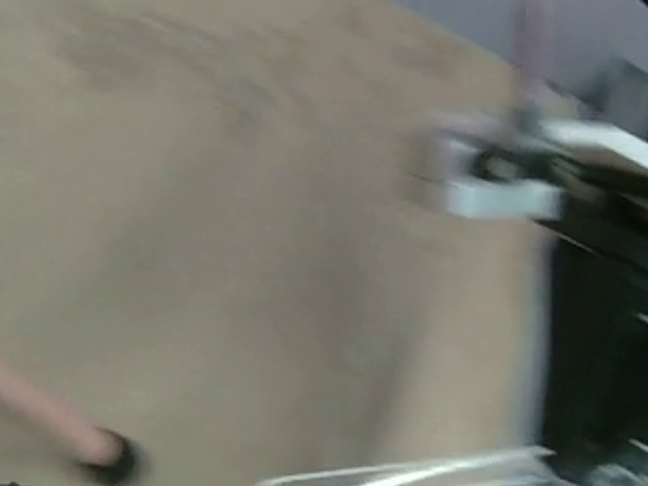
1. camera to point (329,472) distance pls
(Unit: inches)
approximately 14.8in
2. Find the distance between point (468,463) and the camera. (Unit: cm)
approximately 40.3cm
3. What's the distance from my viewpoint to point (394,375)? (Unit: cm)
approximately 42.0cm
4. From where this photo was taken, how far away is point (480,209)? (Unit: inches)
approximately 9.4in
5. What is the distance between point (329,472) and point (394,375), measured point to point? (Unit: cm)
approximately 6.7cm
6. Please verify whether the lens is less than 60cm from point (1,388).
yes
